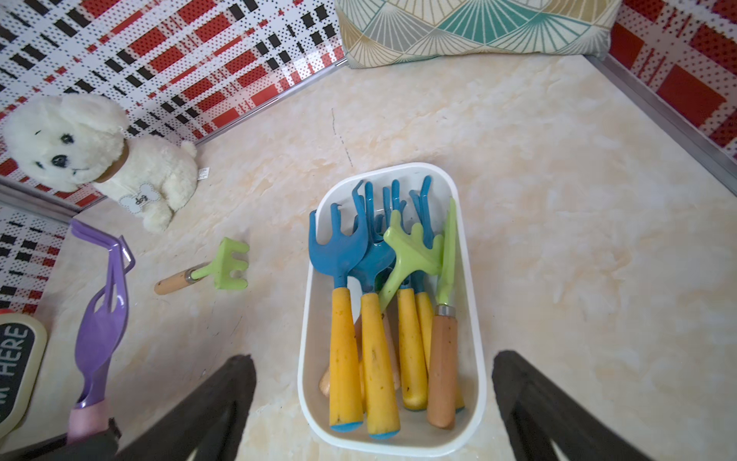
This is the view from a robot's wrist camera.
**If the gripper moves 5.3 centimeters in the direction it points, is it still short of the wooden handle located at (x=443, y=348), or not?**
yes

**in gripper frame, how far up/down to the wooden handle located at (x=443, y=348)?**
9.9 centimeters down

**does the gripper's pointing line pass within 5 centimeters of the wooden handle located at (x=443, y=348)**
no

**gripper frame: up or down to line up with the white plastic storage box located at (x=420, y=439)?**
down

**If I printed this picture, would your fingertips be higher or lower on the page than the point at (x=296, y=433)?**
higher

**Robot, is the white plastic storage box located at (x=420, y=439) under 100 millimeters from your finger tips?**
no

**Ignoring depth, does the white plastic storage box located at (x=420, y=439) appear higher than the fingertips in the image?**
no

